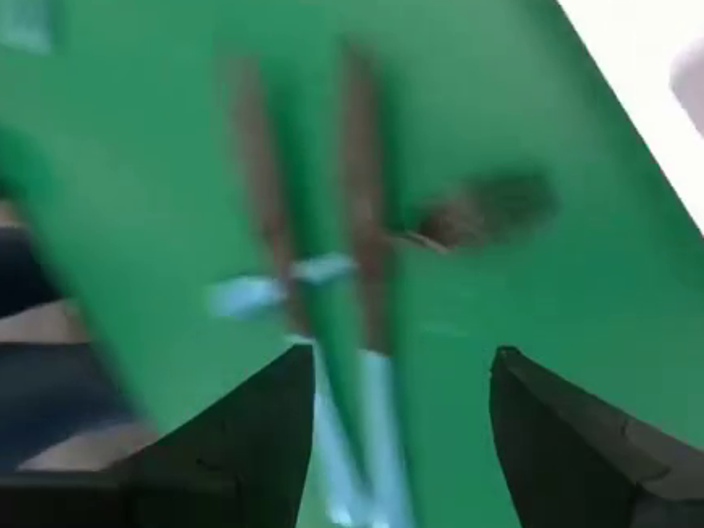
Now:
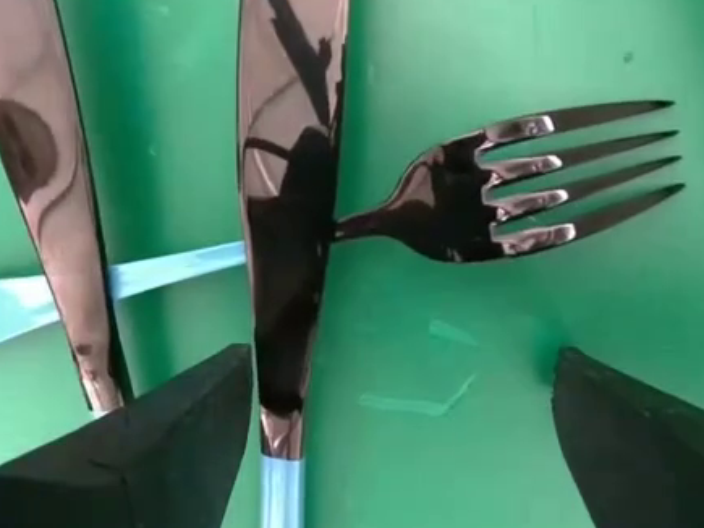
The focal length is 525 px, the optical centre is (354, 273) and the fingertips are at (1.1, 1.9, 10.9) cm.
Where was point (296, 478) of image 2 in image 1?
[386, 365]
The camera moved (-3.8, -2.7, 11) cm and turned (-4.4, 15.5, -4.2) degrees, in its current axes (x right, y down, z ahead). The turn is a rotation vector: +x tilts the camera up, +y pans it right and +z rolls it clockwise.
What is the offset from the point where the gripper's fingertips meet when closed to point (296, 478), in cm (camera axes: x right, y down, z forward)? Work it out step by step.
Match in image 1: (386, 365)
Lens distortion: small
Without the rotation = (386, 365) rotated by (4.4, -15.5, 4.2) degrees = (237, 322)
Disparity in y = 322 − 478 = -156 px
Pixels from centre = 322 − 273 = 49 px
Depth = (focal length × move down − pixels from centre × move ahead) / disparity = (525 × (-2.7) − 49 × 11) / (-156) = (-1417.5 − 539) / (-156) = -1956.5 / (-156) = 12.5 cm
Right of the camera = (x − centre x) × depth / focal length = (296 − 354) × 12.5 / 525 = -1.4 cm
Down from the camera = (y − centre y) × depth / focal length = (478 − 273) × 12.5 / 525 = 4.9 cm
From the fingertips = (right, down, depth) − fingertips = (-1.4, 4.9, 12.5) − (1.1, 1.9, 10.9) = (-2.5, 3.0, 1.6) cm
Between the fingers? no
